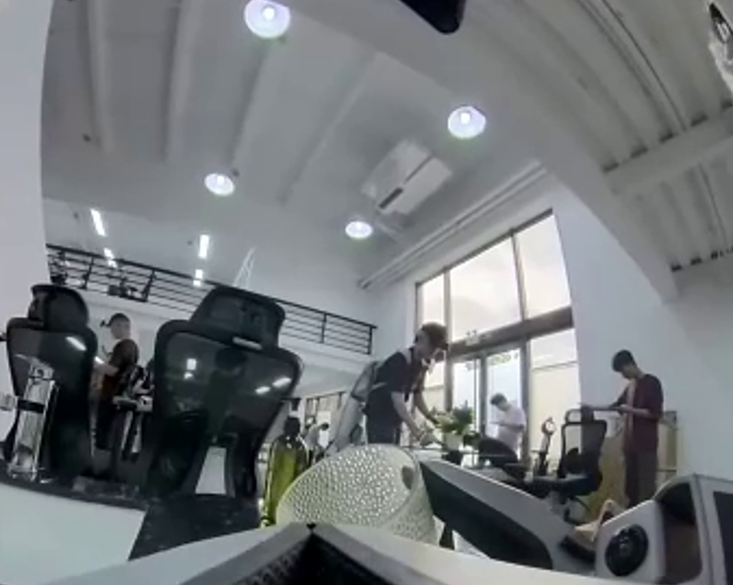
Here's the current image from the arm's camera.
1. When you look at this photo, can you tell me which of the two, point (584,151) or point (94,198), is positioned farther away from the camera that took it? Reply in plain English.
Probably point (94,198).
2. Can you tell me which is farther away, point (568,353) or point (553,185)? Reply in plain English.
Point (553,185) is further away.
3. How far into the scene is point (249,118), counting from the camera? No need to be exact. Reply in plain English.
17 feet from the camera.
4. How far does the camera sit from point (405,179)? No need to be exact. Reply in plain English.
Roughly 19 feet.
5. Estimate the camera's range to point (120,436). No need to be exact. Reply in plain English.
Point (120,436) sits about 3 feet away.
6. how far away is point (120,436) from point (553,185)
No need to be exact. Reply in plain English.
They're about 18 feet apart.
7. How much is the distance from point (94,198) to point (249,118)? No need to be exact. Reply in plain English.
~11 feet
